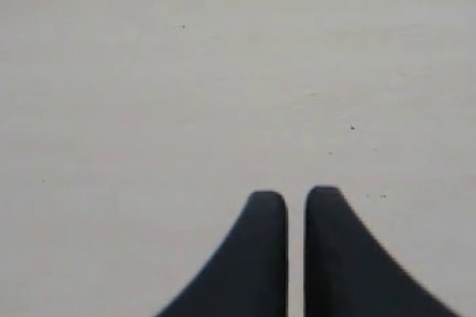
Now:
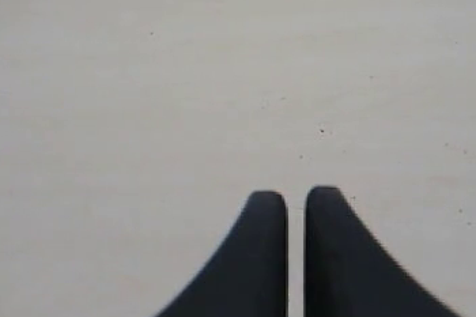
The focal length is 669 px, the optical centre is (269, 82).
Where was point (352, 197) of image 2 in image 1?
[378, 196]
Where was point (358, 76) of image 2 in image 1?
[388, 75]
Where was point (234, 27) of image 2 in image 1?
[264, 22]
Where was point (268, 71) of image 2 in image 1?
[298, 67]
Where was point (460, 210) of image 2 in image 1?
out of view
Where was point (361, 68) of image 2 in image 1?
[391, 66]
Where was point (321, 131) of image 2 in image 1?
[350, 128]
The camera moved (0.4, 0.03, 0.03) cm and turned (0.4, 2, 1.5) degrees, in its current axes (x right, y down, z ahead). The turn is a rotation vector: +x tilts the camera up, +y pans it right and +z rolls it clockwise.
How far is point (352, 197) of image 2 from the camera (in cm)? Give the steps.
In image 1: (378, 196)
Lens distortion: small
Corrected for the turn = (378, 196) rotated by (-0.4, -2, -1.5) degrees = (357, 198)
Parallax in x = 357 - 352 = 5 px, too small to triangulate
Estimated depth ≈ 36.8 cm
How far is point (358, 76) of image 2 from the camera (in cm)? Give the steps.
In image 1: (388, 75)
Lens distortion: small
Corrected for the turn = (388, 75) rotated by (-0.4, -2, -1.5) degrees = (364, 77)
Parallax in x = 364 - 358 = 6 px, too small to triangulate
Estimated depth ≈ 45.8 cm
